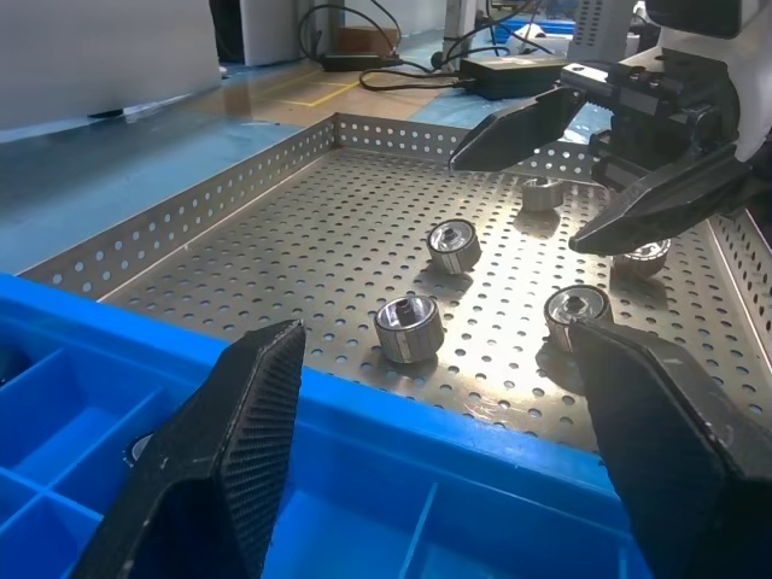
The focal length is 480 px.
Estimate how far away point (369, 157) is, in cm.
55.7
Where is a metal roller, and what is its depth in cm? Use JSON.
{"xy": [408, 325], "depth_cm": 26.2}
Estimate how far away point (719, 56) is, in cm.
19.4
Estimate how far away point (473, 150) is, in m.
0.24
